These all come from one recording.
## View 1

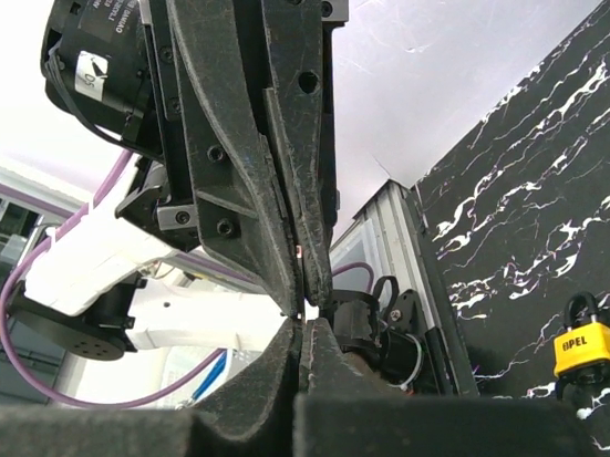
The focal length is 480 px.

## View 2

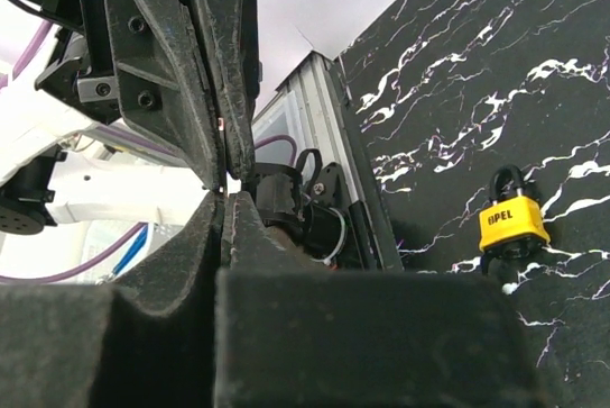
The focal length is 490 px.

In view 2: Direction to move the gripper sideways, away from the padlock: left.
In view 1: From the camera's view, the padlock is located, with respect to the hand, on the right.
